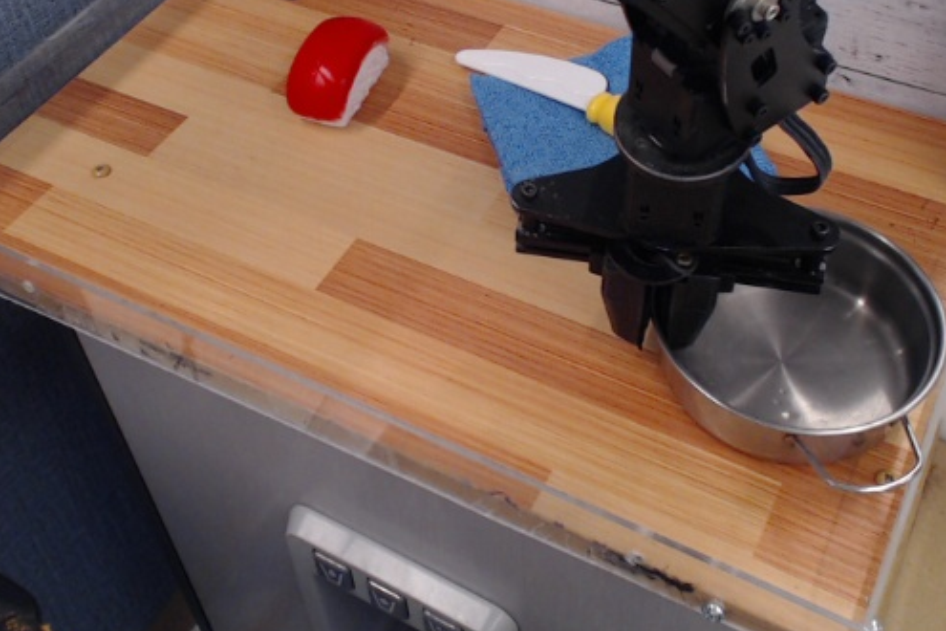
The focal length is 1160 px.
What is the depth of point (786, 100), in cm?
30.9
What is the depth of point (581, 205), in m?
0.37
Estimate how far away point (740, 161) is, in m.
0.32
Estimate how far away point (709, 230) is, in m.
0.35
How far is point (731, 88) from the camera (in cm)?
28.5
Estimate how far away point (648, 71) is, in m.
0.31
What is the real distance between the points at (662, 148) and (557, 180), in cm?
5.8
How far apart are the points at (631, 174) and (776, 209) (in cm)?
5.7
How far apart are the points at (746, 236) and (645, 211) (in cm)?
3.5
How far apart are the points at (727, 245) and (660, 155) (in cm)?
5.1
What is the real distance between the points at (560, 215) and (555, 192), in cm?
0.9
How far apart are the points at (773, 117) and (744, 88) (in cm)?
2.6
